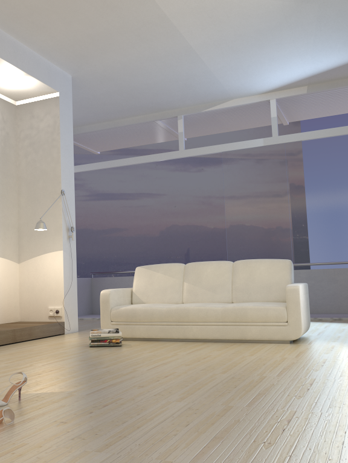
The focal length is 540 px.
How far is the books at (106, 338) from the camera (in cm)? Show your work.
Edges: (89, 338), (122, 338)
Real size ≈ 33.9 cm
Size in the image = 122 - 89 = 33 px
Distance = focal length * real size / size in the image = 540 * 33.9 / 33 = 554.7 cm
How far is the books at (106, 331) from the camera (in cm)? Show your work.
Edges: (90, 331), (119, 330)
Real size ≈ 29.8 cm
Size in the image = sqrt((119 - 90)^2 + (331 - 330)^2) = 29 px
Distance = focal length * real size / size in the image = 540 * 29.8 / 29 = 554.9 cm
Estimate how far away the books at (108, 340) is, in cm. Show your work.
Edges: (90, 341), (122, 340)
Real size ≈ 32.6 cm
Size in the image = sqrt((122 - 90)^2 + (341 - 340)^2) = 32 px
Distance = focal length * real size / size in the image = 540 * 32.6 / 32 = 550.1 cm
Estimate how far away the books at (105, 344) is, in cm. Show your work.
Edges: (89, 344), (121, 344)
Real size ≈ 32.7 cm
Size in the image = 121 - 89 = 32 px
Distance = focal length * real size / size in the image = 540 * 32.7 / 32 = 551.8 cm
